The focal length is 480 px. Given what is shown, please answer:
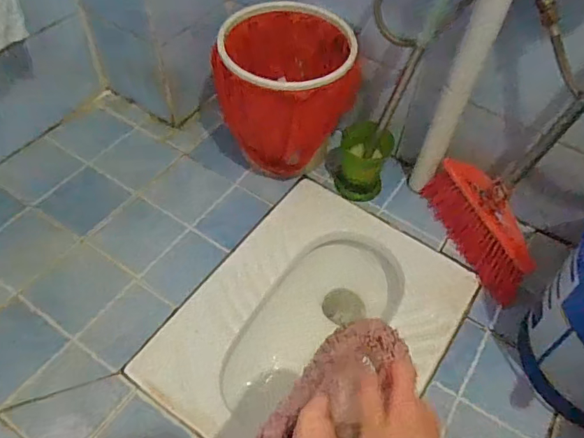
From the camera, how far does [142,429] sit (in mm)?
756

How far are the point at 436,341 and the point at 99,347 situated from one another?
23.47 inches

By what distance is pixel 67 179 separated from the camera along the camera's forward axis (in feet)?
3.424

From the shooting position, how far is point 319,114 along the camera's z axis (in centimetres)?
93.1

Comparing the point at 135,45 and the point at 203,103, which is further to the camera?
the point at 203,103

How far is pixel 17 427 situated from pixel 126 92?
752 mm

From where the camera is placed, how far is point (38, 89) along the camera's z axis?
107.1 cm

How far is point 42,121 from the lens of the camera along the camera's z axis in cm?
110.9

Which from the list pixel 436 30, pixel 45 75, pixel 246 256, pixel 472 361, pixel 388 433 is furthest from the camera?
pixel 45 75

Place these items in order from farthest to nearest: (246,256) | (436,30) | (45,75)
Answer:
(45,75) → (246,256) → (436,30)

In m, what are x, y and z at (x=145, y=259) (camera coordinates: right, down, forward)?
(-0.283, 0.079, 0.942)

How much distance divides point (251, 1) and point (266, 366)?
0.745m

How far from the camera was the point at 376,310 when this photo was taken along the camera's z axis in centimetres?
103.2

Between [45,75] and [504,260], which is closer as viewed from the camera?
[504,260]

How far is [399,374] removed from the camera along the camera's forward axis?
41.2 centimetres

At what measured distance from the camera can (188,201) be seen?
101.9cm

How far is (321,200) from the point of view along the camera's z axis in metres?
1.050

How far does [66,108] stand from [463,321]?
39.17 inches

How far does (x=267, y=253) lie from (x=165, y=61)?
45.3cm

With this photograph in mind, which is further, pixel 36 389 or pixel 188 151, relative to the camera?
pixel 188 151

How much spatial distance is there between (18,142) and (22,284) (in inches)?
13.86

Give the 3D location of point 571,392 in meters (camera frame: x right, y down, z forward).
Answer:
(0.445, 0.275, 0.751)

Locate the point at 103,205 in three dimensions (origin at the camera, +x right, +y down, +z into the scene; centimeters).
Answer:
(-38.9, -2.9, 100.6)
